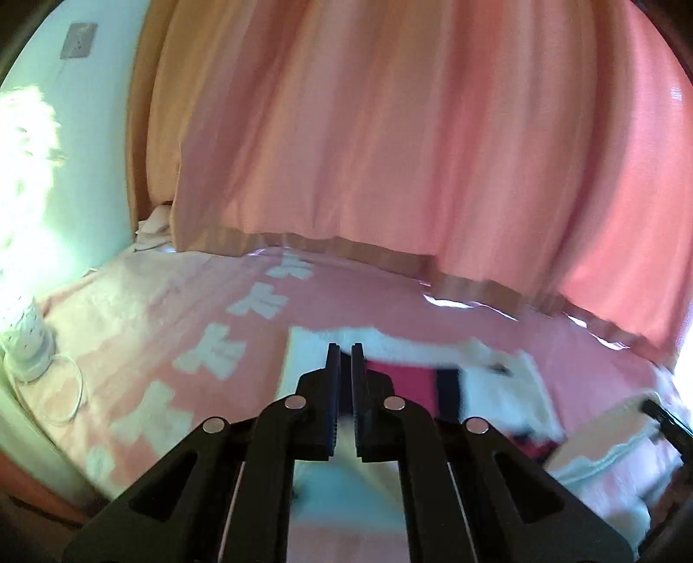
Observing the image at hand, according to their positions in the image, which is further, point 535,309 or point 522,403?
point 535,309

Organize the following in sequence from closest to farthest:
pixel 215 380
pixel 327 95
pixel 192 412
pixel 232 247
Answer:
pixel 192 412 < pixel 215 380 < pixel 327 95 < pixel 232 247

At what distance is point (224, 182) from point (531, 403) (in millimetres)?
715

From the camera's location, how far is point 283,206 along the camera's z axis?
1.788 ft

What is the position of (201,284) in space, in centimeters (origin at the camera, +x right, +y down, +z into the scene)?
(-27.9, 0.6, 46.8)

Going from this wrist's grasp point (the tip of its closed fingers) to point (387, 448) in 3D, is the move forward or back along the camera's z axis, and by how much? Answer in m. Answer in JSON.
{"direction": "back", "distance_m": 0.066}

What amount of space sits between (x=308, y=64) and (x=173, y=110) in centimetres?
31.4

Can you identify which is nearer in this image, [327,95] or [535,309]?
[327,95]

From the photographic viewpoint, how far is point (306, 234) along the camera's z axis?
0.587 metres

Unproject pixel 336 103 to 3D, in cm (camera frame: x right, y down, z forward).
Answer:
(-1.8, -35.3, 45.2)

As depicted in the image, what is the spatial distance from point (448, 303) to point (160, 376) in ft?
1.884

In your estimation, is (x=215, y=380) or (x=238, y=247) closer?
(x=215, y=380)

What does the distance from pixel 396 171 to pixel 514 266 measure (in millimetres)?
350

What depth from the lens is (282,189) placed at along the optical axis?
1.723 feet

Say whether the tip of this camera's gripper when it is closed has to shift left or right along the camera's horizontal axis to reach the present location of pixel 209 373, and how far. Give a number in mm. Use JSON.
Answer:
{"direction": "left", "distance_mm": 177}

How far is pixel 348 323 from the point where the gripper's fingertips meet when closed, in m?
0.332

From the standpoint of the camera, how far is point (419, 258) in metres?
0.610

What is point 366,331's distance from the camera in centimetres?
44.8

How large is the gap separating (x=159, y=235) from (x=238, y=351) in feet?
1.293

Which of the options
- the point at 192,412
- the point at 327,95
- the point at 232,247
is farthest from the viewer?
the point at 232,247

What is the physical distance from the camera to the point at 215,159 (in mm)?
451

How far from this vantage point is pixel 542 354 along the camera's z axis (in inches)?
18.00

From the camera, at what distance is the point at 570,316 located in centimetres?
61.2

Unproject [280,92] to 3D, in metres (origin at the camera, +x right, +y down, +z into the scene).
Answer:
(-0.127, -0.371, 0.424)

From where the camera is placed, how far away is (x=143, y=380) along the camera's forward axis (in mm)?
255

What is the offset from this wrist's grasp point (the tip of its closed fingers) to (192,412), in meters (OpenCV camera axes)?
(-0.177, 0.117, 0.115)

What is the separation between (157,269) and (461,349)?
63.3cm
